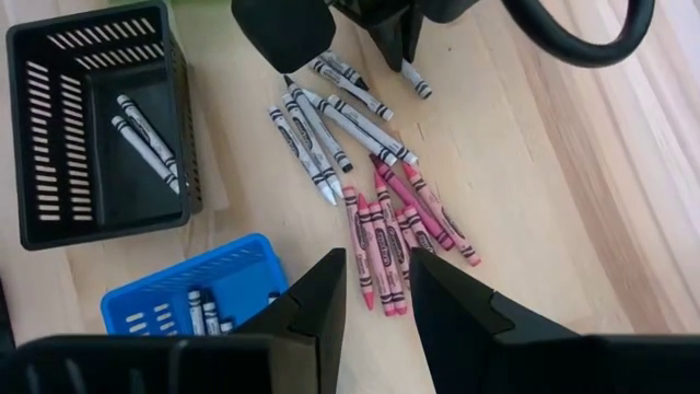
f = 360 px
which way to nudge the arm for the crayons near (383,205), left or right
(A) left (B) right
B

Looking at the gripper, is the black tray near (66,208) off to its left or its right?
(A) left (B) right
A

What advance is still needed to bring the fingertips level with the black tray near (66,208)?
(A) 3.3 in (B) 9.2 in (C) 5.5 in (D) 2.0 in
C

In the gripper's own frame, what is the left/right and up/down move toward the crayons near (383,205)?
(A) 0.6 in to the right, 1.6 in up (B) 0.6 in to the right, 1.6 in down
B

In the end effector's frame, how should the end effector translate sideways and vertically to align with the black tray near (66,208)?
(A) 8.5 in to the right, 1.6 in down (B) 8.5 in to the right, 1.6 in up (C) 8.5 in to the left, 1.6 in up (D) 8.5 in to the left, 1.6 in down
D

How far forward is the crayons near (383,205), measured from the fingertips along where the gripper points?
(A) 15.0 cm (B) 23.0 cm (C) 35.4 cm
A

